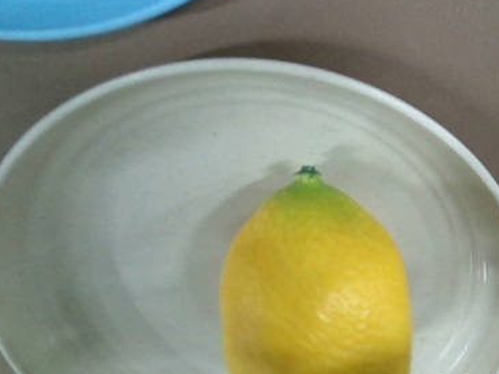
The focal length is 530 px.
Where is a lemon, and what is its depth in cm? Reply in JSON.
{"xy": [314, 305], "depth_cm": 16.2}
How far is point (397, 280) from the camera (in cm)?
17.5
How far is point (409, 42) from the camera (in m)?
0.162
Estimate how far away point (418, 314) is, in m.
0.198
